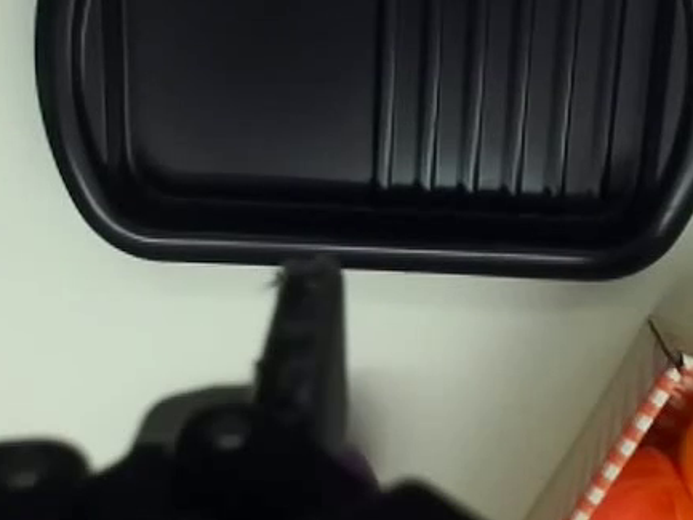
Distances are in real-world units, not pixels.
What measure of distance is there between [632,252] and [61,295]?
0.24 metres

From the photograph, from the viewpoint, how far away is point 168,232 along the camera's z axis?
0.47 metres

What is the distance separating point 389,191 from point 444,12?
0.251 feet

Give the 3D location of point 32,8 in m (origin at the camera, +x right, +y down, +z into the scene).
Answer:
(-0.123, -0.099, 0.463)

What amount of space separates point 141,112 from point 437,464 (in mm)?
199

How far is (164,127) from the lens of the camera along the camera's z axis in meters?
0.47

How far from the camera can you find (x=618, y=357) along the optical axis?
0.50 metres

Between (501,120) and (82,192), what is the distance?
16.5 cm

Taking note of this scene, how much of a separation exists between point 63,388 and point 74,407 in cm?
1.0

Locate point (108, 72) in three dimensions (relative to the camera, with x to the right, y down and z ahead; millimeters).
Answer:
(-93, -73, 460)

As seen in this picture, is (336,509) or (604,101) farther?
(604,101)

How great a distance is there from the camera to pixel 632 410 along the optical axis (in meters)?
0.41

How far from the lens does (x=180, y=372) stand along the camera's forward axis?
0.52 metres

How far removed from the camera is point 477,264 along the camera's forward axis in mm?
459

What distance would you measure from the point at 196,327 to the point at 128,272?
0.119ft

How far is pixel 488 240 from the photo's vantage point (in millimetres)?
460

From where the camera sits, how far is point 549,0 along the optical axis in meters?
0.44

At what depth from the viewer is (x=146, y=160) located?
0.48 m

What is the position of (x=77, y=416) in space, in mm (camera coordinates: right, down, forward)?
(-116, 67, 527)
